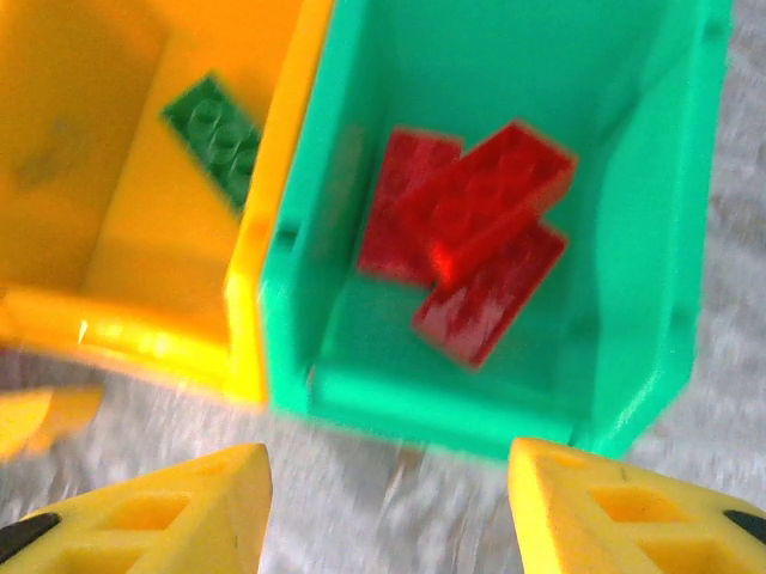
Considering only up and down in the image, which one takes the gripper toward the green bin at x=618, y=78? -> Up.
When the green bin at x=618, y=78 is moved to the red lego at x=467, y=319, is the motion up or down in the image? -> Down.
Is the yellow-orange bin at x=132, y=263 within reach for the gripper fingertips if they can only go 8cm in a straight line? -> No.
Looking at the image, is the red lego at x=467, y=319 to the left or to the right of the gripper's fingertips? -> Right.
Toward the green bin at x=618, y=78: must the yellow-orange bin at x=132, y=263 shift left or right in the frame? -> Right.
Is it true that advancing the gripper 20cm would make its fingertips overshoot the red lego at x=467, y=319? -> Yes.
